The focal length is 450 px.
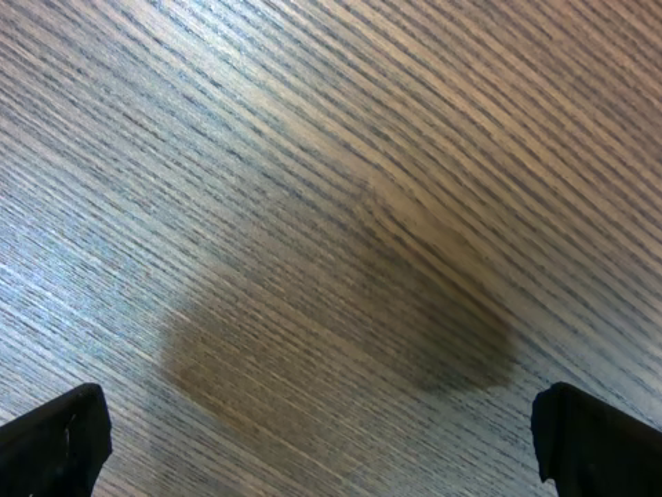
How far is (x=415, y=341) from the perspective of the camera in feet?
0.356

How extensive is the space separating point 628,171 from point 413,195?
4.8cm

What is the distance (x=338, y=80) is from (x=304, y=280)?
0.046 m

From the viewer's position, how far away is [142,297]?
0.111 m

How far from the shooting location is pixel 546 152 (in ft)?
0.328

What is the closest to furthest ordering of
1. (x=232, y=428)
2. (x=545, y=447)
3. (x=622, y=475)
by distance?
1. (x=622, y=475)
2. (x=545, y=447)
3. (x=232, y=428)

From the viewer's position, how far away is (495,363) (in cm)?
10.8

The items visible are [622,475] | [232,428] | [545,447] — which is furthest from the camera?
[232,428]

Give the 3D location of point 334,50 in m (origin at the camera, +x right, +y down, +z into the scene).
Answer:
(0.001, -0.044, 0.099)

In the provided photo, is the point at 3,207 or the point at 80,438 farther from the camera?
the point at 3,207

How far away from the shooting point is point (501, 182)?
10.1cm

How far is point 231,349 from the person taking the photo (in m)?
0.112

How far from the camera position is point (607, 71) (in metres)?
0.097

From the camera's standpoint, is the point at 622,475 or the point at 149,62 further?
the point at 149,62

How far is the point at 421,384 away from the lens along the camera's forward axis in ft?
0.362

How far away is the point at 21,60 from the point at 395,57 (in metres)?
0.086

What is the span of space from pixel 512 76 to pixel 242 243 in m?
0.072

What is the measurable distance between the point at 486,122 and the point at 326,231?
4.3 cm

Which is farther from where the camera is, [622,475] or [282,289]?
[282,289]

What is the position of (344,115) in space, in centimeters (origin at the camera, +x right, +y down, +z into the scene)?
(0.3, -3.0, 10.1)

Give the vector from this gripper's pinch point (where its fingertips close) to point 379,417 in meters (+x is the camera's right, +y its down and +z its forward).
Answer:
(0.013, 0.009, 0.017)

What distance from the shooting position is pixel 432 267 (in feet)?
0.345

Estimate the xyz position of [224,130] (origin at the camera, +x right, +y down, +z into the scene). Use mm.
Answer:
(-24, -27, 103)

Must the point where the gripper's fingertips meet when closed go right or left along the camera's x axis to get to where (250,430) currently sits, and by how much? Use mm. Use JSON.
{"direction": "left", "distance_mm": 20}

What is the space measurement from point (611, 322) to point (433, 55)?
0.074 m

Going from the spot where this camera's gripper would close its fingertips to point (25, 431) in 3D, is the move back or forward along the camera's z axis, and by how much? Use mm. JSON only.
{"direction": "back", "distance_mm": 24}

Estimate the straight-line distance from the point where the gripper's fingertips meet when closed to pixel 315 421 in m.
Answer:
0.021
